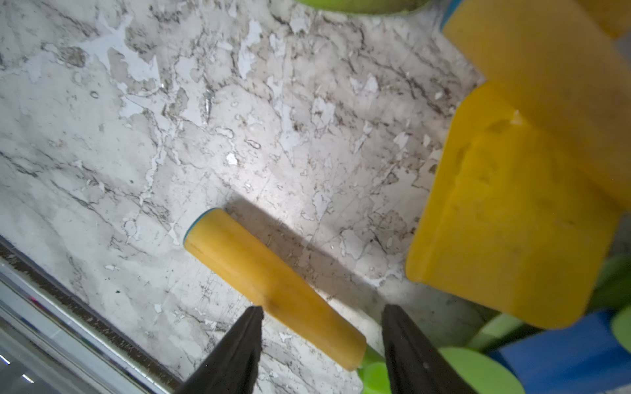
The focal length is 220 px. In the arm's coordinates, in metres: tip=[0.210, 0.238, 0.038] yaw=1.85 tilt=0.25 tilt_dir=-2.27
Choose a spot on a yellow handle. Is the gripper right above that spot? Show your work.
Yellow handle: at (218, 241)
Going straight down, the gripper lands at: (326, 273)
Error right in the picture ≈ -0.051 m
Error up in the picture ≈ 0.025 m
Picture right, in the arm's axes = (cos(yaw), sin(yaw)) = (cos(1.85), sin(1.85)) = (-0.276, 0.961)
Picture up, in the arm's axes = (-sin(yaw), cos(yaw)) = (-0.961, -0.276)
Move = error right × picture right + error up × picture up = -0.051 × (-0.276, 0.961) + 0.025 × (-0.961, -0.276) = (-0.010, -0.056) m
Goal = tip + move = (0.210, 0.238) + (-0.010, -0.056) = (0.200, 0.182) m
Length of the move = √((-0.010)² + (-0.056)²) = 0.057 m
Lined up (within 0.02 m)? 0.057 ≥ 0.02, so no
